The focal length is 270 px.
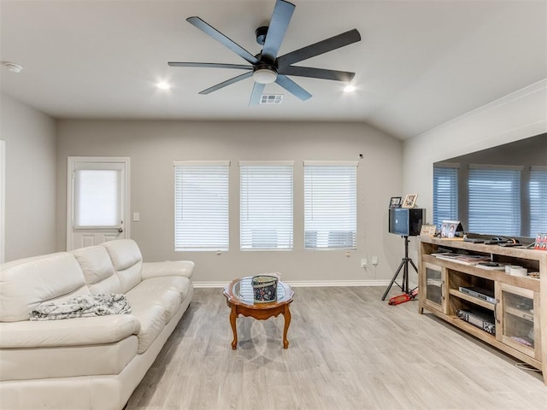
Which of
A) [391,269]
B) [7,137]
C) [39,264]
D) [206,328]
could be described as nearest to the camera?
[39,264]

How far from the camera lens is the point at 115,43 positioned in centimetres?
251

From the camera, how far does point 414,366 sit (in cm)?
229

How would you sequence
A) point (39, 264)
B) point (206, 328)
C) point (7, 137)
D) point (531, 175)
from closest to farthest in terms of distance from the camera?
point (39, 264), point (531, 175), point (206, 328), point (7, 137)

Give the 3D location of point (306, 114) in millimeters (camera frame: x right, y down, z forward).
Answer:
(535, -1465, 4406)

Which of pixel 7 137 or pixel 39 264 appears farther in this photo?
pixel 7 137

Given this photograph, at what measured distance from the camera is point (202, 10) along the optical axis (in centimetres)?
213

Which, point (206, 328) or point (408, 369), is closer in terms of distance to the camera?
point (408, 369)

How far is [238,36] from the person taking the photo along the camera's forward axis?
244cm

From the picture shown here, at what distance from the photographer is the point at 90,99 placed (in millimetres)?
3756

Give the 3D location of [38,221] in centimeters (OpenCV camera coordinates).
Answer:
(-355, 25, 409)

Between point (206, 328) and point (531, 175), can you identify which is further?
point (206, 328)

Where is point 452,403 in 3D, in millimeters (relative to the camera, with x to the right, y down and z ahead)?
(1214, 1347, 1838)

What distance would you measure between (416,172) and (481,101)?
1.54 metres

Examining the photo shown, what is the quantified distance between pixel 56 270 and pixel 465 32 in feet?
12.6

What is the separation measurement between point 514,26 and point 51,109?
564 cm

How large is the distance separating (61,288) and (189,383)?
3.94 ft

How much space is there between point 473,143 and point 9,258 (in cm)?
613

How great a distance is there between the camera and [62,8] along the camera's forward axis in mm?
2092

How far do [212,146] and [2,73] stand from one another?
8.59 feet

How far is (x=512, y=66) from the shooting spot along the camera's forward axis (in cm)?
249

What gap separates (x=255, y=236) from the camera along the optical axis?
15.4ft

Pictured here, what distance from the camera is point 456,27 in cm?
227
